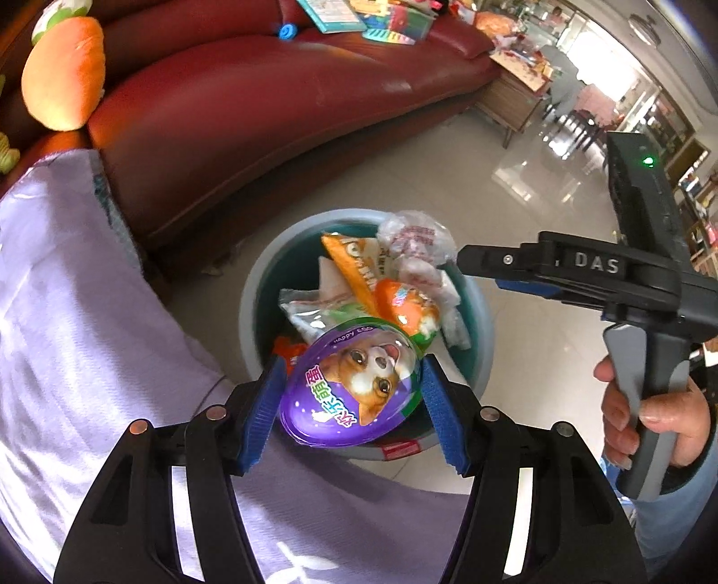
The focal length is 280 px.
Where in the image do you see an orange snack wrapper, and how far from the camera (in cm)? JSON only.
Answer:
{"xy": [355, 265], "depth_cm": 23.2}

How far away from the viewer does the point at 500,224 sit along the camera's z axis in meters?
1.01

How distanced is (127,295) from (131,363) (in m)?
0.07

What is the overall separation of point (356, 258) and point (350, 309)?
0.05 metres

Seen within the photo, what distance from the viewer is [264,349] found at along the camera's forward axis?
0.682 feet

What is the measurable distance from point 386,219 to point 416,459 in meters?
0.59

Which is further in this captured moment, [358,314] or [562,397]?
[562,397]

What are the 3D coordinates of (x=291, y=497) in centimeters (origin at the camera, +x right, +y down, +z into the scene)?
(-3.2, 11.0, 11.6)

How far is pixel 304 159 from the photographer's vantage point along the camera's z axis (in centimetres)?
52.2

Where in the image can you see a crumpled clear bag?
(415, 238)

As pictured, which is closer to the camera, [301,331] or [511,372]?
[301,331]

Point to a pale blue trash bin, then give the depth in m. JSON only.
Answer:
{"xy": [251, 292], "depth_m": 0.212}

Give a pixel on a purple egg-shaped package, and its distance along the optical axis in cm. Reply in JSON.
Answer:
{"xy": [355, 391], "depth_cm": 9.8}

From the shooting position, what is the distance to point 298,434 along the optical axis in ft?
0.34

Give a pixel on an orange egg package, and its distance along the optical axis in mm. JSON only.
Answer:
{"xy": [400, 301], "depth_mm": 215}

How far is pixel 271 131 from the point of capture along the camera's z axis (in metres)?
0.38

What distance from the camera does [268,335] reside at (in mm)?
222

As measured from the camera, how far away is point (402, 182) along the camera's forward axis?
3.171ft

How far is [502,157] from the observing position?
1.31m

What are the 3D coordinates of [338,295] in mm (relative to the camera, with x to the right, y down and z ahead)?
(-10, 3, 223)

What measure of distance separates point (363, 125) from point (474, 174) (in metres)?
0.81

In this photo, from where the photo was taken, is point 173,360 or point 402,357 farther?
point 173,360
